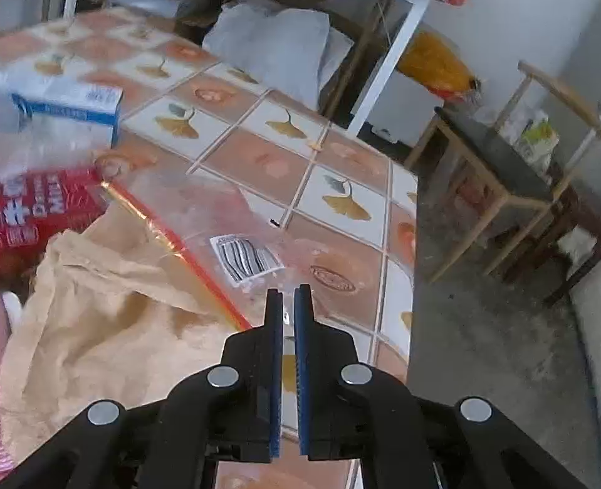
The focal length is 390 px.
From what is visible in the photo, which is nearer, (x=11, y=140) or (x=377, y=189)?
(x=11, y=140)

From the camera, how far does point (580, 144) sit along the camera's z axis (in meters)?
1.380

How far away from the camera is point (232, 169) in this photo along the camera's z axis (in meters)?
0.357

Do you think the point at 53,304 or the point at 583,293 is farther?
the point at 583,293

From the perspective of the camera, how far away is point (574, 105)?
3.297 ft

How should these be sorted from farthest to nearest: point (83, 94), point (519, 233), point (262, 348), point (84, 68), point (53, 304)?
point (519, 233)
point (84, 68)
point (83, 94)
point (53, 304)
point (262, 348)

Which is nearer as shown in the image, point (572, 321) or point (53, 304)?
point (53, 304)

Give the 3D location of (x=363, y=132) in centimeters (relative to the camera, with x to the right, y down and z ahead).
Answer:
(29.0, -50.9, 169.9)

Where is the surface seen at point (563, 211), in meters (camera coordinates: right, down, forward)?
(0.930, -0.090, 1.127)

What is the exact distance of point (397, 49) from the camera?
0.833 metres

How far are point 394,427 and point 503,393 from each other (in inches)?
44.88

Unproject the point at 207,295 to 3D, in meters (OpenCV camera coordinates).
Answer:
(-0.041, 0.023, 0.169)

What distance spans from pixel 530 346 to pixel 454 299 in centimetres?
37.0

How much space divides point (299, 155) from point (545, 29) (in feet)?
7.073

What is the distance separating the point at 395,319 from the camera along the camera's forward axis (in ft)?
1.019

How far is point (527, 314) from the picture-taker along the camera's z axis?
128.1 cm

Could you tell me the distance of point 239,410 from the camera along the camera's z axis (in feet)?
0.248

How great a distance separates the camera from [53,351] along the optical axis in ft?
0.482

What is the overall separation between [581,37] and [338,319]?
234.6cm

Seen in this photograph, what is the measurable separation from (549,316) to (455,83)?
1223 mm

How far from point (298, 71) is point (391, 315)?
1320 mm

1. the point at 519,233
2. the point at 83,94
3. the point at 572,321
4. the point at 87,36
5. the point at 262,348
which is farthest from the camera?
the point at 572,321

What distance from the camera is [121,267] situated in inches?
6.21
